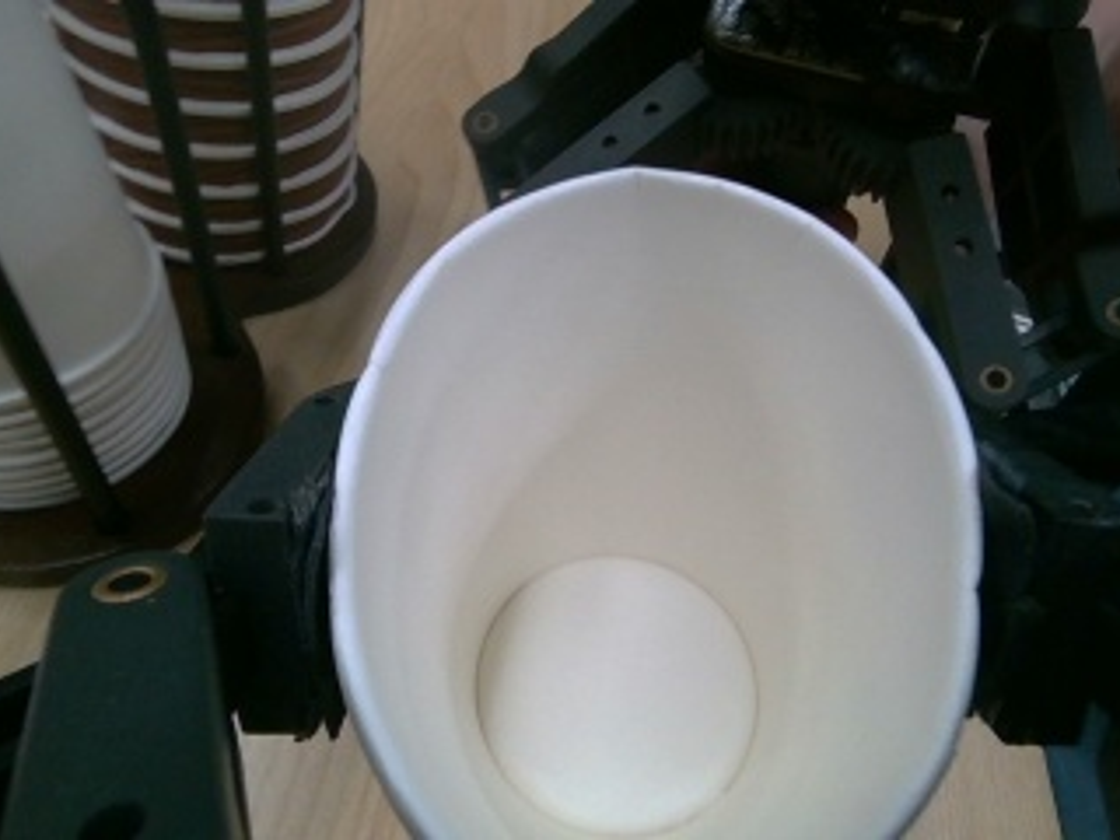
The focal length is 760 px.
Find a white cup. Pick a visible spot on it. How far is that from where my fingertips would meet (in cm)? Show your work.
Where the fingertips would meet: at (618, 463), depth ≈ 11.2 cm
White cup: at (656, 523), depth ≈ 12.4 cm
Forward = object depth − fingertip depth = 12.4 − 11.2 = 1.2 cm
Right of the fingertips ≈ 0.7 cm
Down from the fingertips ≈ 1.1 cm
Straight-line distance = √(forward² + right² + down²) = √(1.2² + 0.7² + 1.1²) = 1.8 cm
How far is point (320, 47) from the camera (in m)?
0.214
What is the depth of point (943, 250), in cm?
12.5
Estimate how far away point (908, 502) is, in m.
0.080
